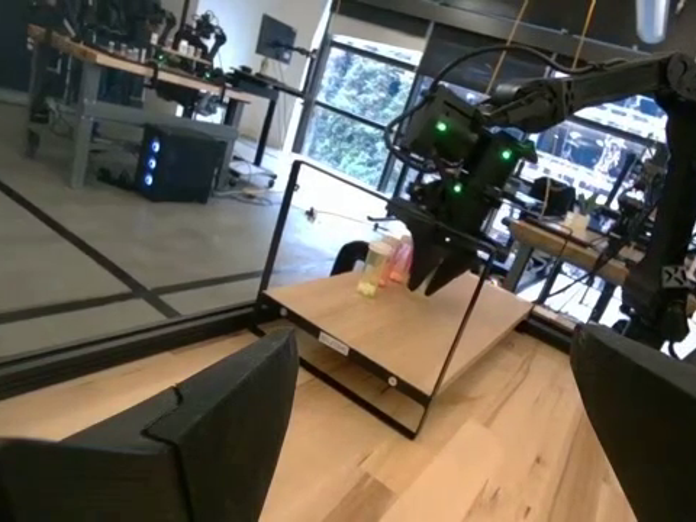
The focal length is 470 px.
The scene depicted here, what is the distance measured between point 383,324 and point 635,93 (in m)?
0.40

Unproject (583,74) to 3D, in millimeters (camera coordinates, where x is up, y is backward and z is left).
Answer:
(212, -509, -267)

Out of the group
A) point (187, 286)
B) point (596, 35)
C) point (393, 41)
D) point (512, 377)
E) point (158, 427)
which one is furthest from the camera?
point (393, 41)

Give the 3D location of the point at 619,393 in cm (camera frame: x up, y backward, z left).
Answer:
(-2.4, -8.1, -5.0)

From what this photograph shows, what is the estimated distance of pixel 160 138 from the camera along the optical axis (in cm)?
291.8

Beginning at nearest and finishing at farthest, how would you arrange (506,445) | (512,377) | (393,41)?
(506,445), (512,377), (393,41)

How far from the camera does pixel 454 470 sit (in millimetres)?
388

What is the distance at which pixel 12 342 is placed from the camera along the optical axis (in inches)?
58.62

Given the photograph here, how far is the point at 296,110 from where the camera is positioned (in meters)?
4.31

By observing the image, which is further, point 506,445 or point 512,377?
point 512,377

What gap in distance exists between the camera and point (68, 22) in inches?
111.21

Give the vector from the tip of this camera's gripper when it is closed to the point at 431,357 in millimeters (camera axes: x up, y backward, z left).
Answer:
(-75, -347, -62)

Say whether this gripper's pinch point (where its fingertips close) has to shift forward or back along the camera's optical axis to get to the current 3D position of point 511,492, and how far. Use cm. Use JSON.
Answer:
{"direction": "forward", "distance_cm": 27.3}

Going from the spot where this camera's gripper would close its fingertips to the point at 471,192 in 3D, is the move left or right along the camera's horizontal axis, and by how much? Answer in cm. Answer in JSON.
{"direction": "right", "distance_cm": 12.2}

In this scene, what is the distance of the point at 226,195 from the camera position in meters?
3.57

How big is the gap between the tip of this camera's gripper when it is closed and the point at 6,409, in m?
0.33

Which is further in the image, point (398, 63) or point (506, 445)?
point (398, 63)

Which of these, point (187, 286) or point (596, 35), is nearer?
point (187, 286)

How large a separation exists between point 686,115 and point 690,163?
0.06 m

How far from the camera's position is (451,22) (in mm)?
3784

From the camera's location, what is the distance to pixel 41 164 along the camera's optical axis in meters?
2.96

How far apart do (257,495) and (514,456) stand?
0.41m

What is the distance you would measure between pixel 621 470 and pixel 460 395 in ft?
1.44

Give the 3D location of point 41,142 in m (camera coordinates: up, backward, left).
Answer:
(0.780, -3.286, 2.017)

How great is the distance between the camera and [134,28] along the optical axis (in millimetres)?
2841

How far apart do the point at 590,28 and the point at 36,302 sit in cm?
380.9

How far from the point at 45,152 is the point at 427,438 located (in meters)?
3.49
